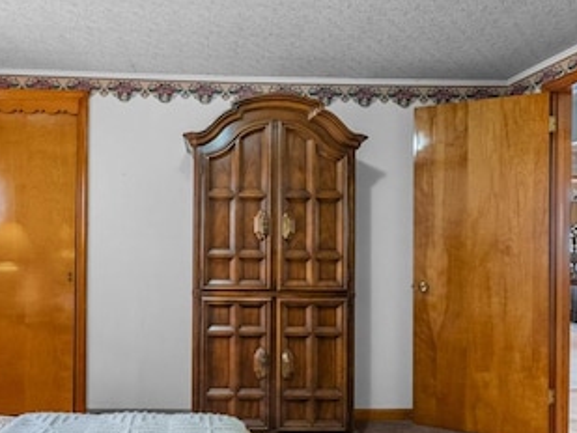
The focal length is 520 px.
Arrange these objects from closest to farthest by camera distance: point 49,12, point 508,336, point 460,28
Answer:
point 49,12, point 460,28, point 508,336

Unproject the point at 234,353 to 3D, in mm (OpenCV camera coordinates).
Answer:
(-331, 802, 2993)

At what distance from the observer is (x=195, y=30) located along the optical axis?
8.96 ft

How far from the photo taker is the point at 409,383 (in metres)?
3.75

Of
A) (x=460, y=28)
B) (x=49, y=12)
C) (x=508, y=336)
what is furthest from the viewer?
(x=508, y=336)

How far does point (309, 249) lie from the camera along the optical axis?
3.09 meters

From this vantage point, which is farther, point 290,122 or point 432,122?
point 432,122

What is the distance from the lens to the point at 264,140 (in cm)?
307

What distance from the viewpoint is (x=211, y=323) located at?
300 cm

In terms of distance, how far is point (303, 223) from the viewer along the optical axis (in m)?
3.11

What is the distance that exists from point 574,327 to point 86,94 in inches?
292

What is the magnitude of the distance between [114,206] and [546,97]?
2766mm

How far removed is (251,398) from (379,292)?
1.23m

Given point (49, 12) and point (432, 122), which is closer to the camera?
point (49, 12)

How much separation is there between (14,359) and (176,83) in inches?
84.8

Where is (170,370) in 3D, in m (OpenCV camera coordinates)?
(-0.81, 1.05, 3.41)

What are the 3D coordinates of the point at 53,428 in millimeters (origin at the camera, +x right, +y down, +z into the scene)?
(-773, 695, 1584)

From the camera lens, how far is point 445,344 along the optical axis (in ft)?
11.6

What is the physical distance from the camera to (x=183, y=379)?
3.42 metres

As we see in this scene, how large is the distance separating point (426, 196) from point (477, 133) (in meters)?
0.49

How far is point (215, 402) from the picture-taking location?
2971 mm

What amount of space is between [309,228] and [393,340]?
3.90ft

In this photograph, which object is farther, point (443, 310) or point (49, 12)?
point (443, 310)
